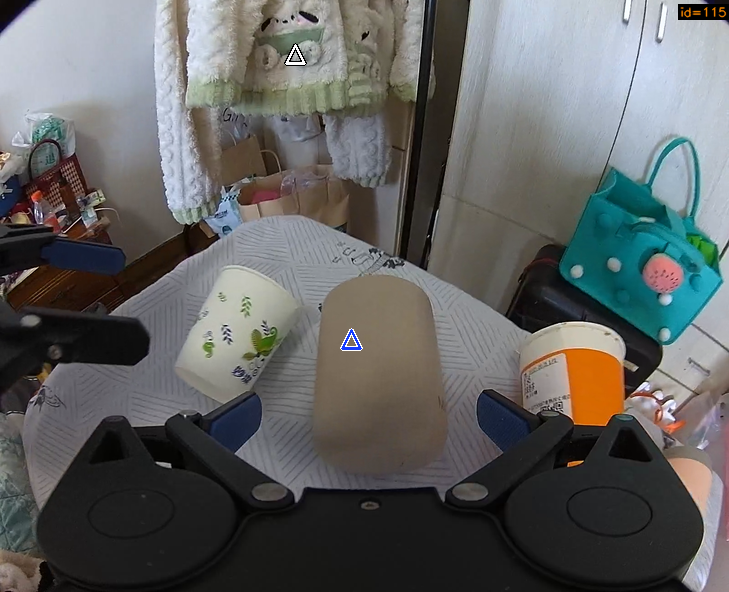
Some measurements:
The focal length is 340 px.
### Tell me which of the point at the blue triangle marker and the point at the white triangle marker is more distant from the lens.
the point at the white triangle marker

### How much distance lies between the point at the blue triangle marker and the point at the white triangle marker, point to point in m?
0.501 m

